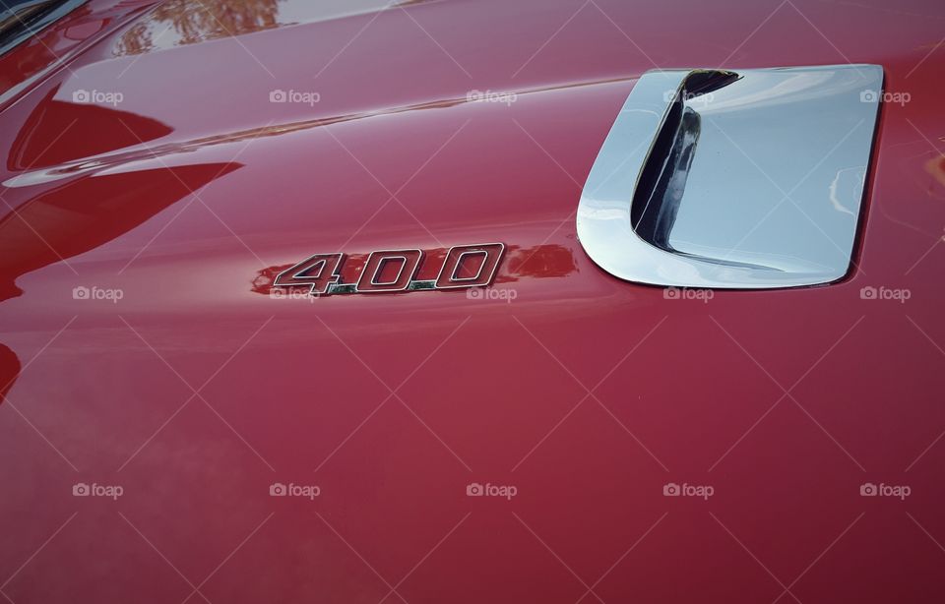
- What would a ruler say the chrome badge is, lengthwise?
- 11.0 centimeters.
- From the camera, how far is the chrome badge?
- 64.0 centimeters.
